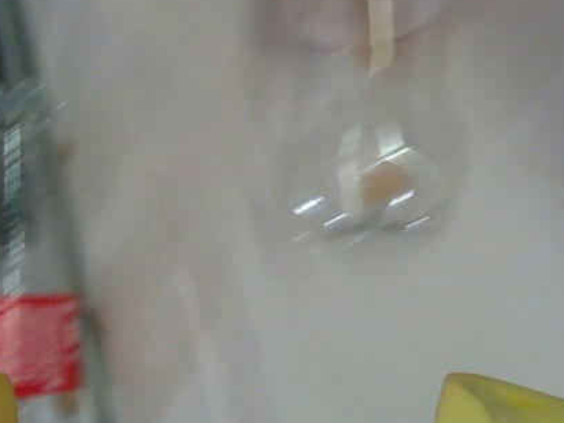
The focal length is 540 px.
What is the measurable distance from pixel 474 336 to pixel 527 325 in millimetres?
21

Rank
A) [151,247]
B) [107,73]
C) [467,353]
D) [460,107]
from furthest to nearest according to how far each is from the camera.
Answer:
[107,73]
[151,247]
[460,107]
[467,353]

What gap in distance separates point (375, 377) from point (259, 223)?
0.290 feet

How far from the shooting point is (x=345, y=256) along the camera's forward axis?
254mm

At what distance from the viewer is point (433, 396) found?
23.3cm

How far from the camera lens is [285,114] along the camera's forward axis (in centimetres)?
27.7

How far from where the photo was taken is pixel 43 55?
1.084 feet

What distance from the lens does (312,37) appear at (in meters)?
0.275

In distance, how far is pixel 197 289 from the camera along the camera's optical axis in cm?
27.0

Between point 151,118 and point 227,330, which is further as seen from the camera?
point 151,118

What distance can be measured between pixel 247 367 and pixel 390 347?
0.219 feet

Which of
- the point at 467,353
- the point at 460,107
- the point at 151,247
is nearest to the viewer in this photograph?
the point at 467,353

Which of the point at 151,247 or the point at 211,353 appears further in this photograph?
the point at 151,247

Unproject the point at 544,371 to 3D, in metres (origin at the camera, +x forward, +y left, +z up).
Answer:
(0.225, -0.103, -0.063)

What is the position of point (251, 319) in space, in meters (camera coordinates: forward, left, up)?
(0.259, 0.015, -0.052)

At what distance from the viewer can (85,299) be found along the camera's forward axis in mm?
286

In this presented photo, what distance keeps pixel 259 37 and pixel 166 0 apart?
6.8cm

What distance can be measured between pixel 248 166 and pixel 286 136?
2.5 cm

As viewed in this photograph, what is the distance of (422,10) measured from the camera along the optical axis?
0.252 meters

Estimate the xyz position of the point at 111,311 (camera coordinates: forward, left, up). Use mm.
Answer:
(280, 91, -54)

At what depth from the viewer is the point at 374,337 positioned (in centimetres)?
24.4

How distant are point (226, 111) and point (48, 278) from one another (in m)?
0.138
